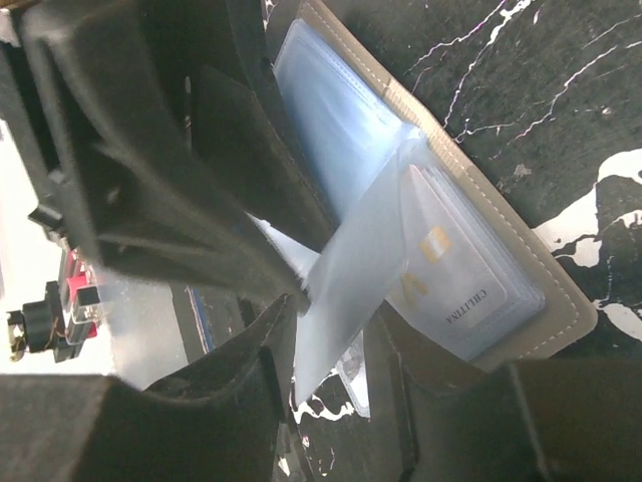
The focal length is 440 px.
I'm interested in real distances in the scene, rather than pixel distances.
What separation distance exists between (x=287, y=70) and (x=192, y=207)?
85mm

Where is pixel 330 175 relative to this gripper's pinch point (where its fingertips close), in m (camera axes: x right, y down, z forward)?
(0.001, -0.047, 0.029)

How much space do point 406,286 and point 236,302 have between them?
0.591 ft

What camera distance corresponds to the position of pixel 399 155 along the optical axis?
0.146 m

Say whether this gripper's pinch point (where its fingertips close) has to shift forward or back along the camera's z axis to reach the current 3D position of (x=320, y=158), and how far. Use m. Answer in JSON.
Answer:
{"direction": "forward", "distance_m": 0.031}

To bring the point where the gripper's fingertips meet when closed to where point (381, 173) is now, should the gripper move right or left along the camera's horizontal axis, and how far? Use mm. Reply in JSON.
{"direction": "right", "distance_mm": 19}

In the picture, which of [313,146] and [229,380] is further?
[313,146]

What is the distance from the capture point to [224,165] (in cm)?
18.1

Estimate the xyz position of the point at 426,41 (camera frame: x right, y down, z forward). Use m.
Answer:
(0.036, -0.067, 0.146)

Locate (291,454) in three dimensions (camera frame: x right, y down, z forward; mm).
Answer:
(-18, 127, 258)

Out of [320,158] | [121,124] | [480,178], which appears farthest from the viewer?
[320,158]

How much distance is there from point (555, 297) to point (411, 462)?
81 millimetres

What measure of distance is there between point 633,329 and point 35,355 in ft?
3.791

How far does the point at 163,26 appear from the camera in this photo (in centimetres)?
13.7

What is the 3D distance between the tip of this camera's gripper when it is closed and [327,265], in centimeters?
2.2

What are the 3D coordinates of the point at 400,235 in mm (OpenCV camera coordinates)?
(25, -2, 136)

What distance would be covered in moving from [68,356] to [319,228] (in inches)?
40.56

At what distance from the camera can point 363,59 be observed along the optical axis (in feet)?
0.540

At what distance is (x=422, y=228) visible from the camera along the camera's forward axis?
5.51 inches

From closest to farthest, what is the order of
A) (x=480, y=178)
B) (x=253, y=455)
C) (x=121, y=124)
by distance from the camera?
(x=253, y=455) → (x=121, y=124) → (x=480, y=178)

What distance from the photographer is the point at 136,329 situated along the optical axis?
1.743ft

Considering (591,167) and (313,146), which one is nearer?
(591,167)

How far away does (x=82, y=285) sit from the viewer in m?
0.790

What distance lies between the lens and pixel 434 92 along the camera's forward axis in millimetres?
146

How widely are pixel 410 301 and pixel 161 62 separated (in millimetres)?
115

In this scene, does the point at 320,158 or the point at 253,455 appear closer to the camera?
the point at 253,455

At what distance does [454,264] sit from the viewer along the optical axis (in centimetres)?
13.2
